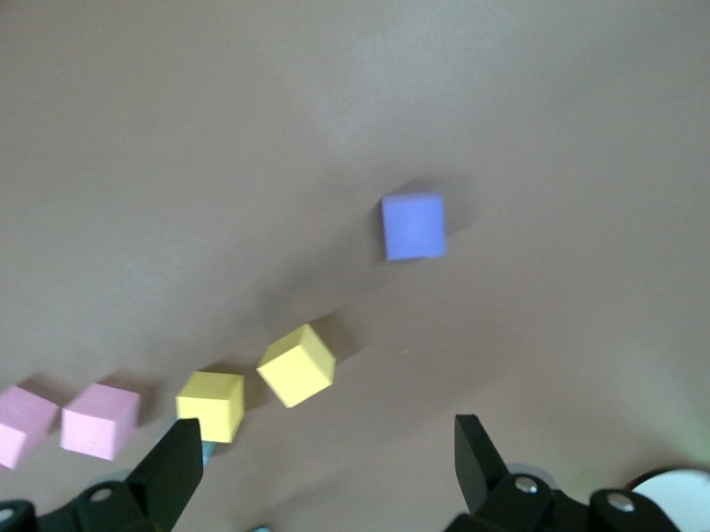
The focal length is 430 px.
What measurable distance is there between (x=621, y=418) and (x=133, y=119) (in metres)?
0.707

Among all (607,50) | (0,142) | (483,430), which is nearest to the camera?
(483,430)

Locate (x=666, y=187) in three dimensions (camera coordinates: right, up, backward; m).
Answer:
(0.344, 0.089, -0.475)

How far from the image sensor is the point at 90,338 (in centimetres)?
55.2

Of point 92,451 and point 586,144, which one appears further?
point 92,451

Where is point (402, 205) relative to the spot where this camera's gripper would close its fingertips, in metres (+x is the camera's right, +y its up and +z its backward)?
(0.055, 0.122, -0.266)

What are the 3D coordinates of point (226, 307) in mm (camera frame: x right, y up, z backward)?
(-163, -50, -534)

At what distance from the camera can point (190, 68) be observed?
45.3 centimetres

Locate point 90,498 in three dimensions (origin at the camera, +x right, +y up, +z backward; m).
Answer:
(-0.064, -0.055, -0.101)

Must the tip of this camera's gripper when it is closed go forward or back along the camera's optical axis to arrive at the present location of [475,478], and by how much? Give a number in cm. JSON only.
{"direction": "back", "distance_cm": 3.8}

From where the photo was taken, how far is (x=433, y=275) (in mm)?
514

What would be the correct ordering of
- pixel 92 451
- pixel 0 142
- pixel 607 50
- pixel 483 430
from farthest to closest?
pixel 92 451 → pixel 0 142 → pixel 607 50 → pixel 483 430

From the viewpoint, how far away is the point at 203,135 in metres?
0.473

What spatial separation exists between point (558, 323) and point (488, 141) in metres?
0.239

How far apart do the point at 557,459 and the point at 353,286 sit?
37.7cm

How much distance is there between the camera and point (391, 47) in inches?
17.36

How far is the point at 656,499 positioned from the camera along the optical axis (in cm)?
56.1

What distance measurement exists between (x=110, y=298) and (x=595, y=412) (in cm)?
64.4

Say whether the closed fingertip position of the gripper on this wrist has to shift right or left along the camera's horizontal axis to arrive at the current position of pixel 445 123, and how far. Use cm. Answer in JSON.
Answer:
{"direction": "right", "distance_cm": 10.5}

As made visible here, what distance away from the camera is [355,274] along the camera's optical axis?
1.695 feet

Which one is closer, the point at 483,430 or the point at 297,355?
the point at 483,430

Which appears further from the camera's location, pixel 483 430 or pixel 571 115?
pixel 571 115

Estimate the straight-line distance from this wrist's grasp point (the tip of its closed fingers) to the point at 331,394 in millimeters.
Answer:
418

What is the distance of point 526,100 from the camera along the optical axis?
1.484 ft

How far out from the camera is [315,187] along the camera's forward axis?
487mm

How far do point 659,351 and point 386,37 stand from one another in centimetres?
49.9

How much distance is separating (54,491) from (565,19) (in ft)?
2.959
